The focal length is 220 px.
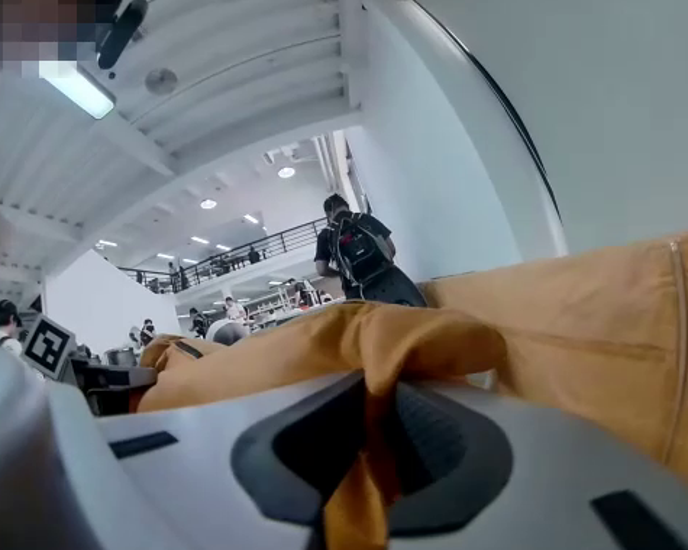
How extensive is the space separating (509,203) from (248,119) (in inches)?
89.15

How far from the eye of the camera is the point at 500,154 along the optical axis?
572 millimetres

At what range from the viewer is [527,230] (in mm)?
552

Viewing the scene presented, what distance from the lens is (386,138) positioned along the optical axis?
1.398 m

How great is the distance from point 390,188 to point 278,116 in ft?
4.221

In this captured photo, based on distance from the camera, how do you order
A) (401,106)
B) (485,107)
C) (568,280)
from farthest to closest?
(401,106), (485,107), (568,280)

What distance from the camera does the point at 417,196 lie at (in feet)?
3.996

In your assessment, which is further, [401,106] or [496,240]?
[401,106]

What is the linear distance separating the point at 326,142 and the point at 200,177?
3.887 meters

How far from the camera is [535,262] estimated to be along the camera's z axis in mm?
469

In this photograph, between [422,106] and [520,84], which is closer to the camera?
[520,84]

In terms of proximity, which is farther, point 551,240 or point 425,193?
point 425,193

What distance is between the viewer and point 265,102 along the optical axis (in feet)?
5.286

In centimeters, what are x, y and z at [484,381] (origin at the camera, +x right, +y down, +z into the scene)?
(49.1, 39.2, 64.3)

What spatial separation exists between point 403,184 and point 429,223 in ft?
1.370

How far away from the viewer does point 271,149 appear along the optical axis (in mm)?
1940

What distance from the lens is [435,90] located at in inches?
25.28

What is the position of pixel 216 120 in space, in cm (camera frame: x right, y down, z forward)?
(-121.1, -137.7, 161.7)

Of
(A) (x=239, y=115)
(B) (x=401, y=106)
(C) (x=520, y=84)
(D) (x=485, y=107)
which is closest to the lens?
(C) (x=520, y=84)

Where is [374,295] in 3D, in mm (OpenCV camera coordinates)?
(178, 126, 1276)

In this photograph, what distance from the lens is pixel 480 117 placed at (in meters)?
0.584

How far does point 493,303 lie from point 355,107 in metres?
2.028

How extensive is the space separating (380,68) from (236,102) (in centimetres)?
127.4
